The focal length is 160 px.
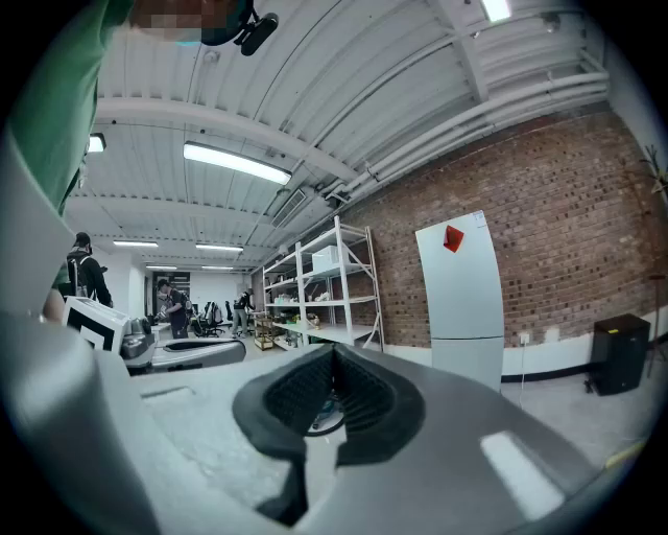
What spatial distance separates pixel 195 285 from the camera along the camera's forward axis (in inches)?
175.87

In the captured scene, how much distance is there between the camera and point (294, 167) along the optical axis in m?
1.776

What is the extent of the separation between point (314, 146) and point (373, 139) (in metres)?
0.743

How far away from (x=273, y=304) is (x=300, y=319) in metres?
0.726

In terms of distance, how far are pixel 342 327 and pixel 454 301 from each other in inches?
65.01

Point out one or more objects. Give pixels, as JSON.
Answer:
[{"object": "teal vacuum cleaner", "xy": [326, 415]}]

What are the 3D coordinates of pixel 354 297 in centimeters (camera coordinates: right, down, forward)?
(30.5, 46.9, 242.1)

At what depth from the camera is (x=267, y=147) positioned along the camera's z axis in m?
1.566

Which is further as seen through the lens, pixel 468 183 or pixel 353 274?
pixel 353 274

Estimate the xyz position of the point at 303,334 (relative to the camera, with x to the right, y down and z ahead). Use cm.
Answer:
(-48.2, 103.0, 226.5)

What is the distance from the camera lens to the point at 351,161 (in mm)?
1999

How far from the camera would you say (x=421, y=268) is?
1674 mm

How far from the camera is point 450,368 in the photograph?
2.888 feet

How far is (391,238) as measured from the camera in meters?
1.977

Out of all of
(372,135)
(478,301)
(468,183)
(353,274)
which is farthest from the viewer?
(353,274)

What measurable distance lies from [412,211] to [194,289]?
21.764 feet

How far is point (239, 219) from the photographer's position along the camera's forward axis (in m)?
2.779

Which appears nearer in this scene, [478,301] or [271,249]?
[478,301]
